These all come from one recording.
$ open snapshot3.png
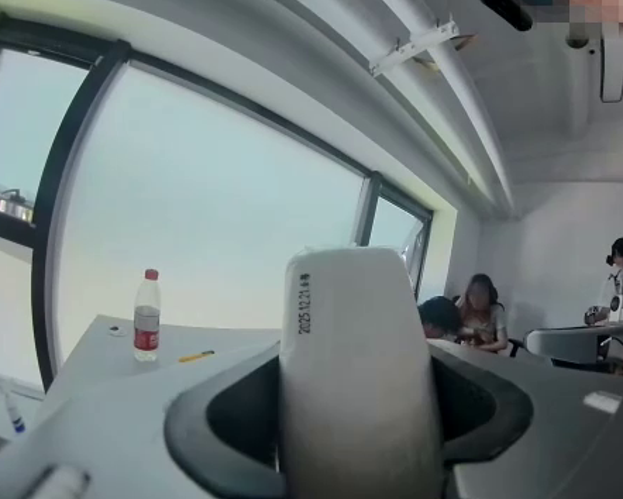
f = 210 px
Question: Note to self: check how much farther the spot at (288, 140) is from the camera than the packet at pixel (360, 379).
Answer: 3.7 feet

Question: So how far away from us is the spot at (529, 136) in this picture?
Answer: 5.8 feet

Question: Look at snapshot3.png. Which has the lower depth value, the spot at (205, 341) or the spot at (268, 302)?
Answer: The spot at (205, 341)

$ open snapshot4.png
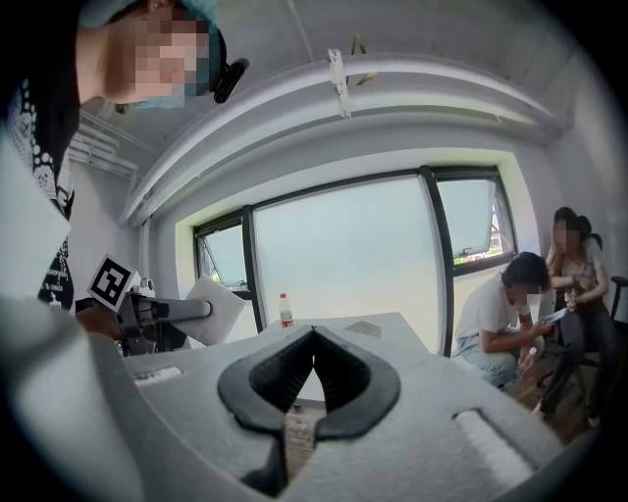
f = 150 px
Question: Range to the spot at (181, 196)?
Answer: 4.2 feet

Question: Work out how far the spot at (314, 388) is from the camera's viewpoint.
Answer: 1.2 feet

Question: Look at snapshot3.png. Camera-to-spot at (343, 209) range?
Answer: 4.8 feet

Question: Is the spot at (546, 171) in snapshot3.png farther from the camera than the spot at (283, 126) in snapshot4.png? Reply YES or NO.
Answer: YES

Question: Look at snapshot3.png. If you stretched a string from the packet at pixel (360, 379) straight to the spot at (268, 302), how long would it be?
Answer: 4.0 feet

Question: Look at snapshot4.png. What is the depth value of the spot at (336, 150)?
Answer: 3.0 feet

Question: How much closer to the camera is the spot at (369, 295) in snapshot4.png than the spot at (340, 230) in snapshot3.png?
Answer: 1.0 feet

